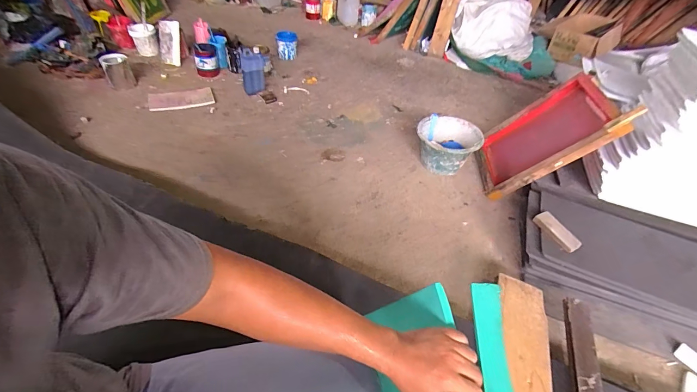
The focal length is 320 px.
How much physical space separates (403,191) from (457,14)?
1.182m

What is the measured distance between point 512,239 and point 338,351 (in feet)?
2.897

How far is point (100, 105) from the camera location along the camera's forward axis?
1286 millimetres

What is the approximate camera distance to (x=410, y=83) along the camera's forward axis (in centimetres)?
175.2

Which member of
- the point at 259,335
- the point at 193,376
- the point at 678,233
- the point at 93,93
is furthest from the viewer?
the point at 93,93

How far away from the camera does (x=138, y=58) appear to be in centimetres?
153.9

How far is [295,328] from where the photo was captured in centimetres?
41.7

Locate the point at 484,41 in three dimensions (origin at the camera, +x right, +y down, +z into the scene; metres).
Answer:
(0.751, -0.856, 1.791)

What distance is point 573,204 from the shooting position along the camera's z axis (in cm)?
109.4

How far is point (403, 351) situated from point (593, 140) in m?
0.925

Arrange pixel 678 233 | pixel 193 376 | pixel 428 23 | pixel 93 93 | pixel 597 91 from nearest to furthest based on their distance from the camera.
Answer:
pixel 193 376 < pixel 678 233 < pixel 597 91 < pixel 93 93 < pixel 428 23

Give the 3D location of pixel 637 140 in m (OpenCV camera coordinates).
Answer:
(0.826, -0.158, 0.926)

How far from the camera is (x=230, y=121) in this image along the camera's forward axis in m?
1.390

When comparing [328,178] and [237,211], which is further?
[328,178]

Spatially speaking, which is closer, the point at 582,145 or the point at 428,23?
the point at 582,145

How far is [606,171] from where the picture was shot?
1.001m

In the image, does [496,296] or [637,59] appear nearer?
[496,296]

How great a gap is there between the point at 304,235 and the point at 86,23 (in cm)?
160.2

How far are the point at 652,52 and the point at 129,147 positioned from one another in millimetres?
2508

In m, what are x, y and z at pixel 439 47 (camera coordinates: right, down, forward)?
(0.542, -0.882, 1.925)

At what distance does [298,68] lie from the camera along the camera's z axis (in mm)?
1722

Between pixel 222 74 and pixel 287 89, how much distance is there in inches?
12.55

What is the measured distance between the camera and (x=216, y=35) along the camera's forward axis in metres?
1.533
